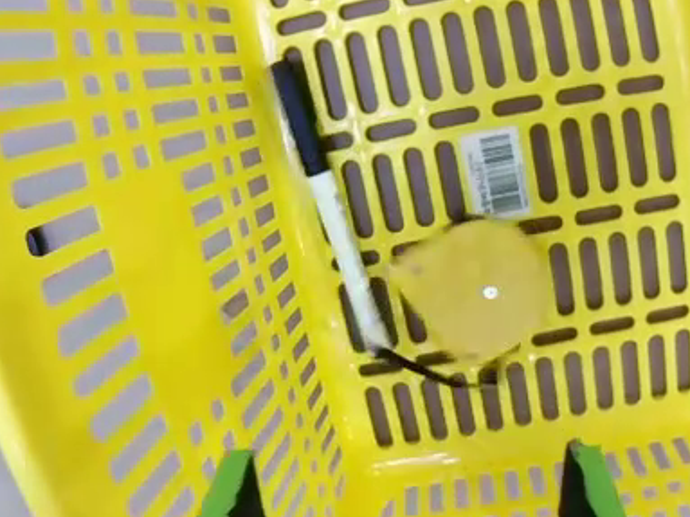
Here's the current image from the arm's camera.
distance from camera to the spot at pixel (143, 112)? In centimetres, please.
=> About 19.0 cm.
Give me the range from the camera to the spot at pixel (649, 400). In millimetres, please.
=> Estimated at 290 mm.
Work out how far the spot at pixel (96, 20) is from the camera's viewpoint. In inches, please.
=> It's about 6.7 in away.
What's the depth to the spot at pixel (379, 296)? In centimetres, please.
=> 29.9 cm or so.
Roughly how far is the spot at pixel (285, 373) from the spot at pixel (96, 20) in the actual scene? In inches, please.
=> roughly 6.1 in
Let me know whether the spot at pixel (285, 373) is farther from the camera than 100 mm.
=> yes
